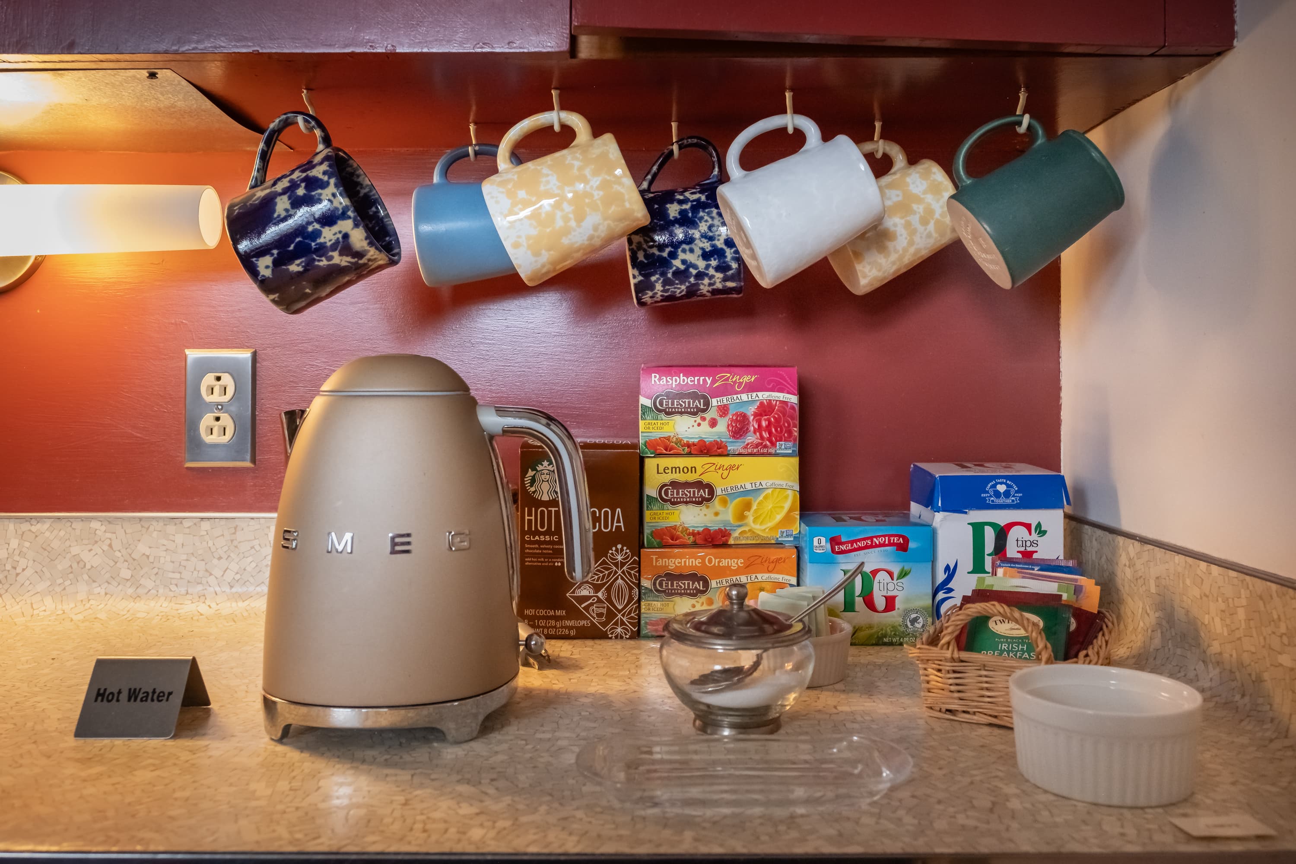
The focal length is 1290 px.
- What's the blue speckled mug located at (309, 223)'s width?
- 115 millimetres
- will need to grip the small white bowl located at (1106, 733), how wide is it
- 109 millimetres
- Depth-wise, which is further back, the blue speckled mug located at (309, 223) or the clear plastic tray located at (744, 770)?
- the blue speckled mug
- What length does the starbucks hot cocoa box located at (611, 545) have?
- 159 millimetres
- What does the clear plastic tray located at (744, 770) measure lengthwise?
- 203 millimetres
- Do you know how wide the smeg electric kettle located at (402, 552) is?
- 200 millimetres
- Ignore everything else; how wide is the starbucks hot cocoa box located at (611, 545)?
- 95 millimetres
